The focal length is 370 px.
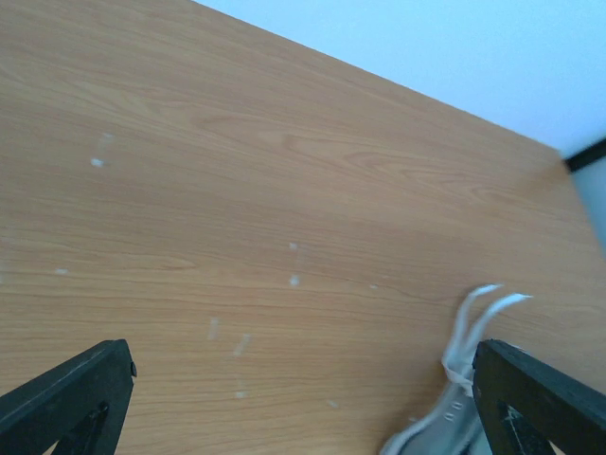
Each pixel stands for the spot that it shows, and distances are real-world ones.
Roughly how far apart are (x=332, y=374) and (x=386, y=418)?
71 millimetres

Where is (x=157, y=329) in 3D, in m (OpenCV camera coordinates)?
(-0.117, 0.083, 0.305)

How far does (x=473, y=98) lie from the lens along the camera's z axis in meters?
0.69

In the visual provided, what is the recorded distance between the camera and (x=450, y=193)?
56.9 centimetres

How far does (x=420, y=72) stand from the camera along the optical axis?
2.064 feet

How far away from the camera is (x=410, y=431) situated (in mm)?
352

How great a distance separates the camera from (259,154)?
0.43 metres

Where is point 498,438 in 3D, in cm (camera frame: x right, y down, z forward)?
(4.5, 4.8, 8.4)

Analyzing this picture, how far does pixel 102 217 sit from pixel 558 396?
1.119ft

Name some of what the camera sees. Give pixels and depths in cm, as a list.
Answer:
- shoe (436, 431): 33.9 cm

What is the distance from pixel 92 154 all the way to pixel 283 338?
0.25 m

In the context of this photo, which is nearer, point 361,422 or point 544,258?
point 361,422

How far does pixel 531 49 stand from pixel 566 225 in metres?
0.33

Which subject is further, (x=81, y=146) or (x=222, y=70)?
(x=222, y=70)

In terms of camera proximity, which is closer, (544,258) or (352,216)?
(352,216)

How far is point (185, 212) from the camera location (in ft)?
1.18

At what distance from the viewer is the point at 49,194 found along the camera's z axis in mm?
311

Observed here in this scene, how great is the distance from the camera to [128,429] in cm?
26.7
